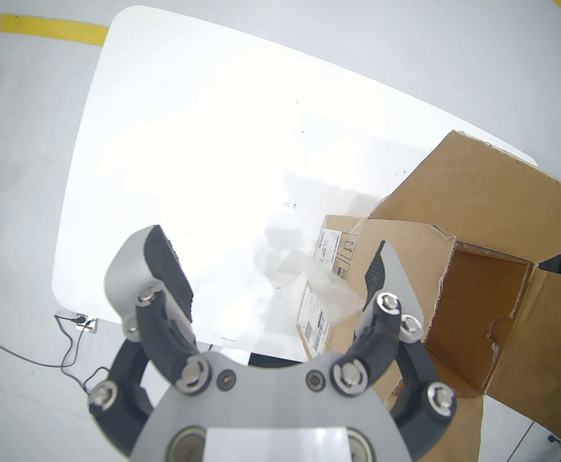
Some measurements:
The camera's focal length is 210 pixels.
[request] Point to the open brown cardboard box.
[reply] [481, 196]
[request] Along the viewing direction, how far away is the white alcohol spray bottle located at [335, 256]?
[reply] Not in frame.
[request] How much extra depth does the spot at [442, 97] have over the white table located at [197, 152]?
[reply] 66.9 centimeters.
